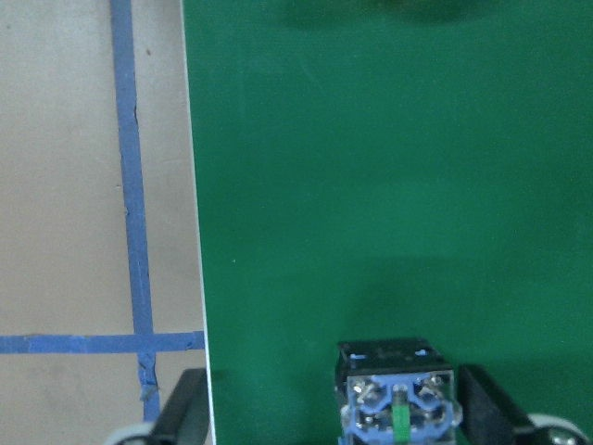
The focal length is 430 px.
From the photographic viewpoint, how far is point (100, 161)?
0.709ft

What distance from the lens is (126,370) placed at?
228 millimetres

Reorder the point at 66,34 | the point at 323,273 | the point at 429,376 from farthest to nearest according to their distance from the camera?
the point at 66,34, the point at 323,273, the point at 429,376

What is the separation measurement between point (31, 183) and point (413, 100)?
191mm

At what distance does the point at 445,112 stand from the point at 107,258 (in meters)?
0.177

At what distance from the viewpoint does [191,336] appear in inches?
8.91

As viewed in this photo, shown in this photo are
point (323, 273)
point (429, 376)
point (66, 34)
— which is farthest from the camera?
point (66, 34)

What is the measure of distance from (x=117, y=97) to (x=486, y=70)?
16.9 cm

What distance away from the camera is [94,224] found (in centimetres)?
22.0

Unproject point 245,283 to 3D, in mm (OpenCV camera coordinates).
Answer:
(-20, 22, 150)

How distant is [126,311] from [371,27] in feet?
0.592

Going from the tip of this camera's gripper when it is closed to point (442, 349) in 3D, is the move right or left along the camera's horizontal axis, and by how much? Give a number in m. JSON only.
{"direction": "right", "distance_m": 0.040}

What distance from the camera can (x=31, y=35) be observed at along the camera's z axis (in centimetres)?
20.9

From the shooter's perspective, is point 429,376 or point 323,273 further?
point 323,273

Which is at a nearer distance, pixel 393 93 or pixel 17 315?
pixel 393 93

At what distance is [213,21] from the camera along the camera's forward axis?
0.141m

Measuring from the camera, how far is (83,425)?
23.2 centimetres

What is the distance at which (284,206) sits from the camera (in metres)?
0.148

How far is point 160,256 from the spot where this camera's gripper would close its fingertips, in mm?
112

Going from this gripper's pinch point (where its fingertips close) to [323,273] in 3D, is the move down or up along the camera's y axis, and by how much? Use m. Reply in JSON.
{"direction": "up", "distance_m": 0.041}

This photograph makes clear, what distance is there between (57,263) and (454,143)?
20.0 centimetres

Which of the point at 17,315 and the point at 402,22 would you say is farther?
the point at 17,315

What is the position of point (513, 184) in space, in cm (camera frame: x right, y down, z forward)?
(7.4, -1.2, 14.9)

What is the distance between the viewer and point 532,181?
14.8cm

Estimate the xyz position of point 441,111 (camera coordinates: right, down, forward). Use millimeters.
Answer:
(48, -37, 146)

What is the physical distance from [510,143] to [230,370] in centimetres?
12.6

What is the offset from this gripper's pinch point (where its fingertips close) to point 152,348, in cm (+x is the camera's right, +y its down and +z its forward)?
(-9.0, 0.8, 6.7)
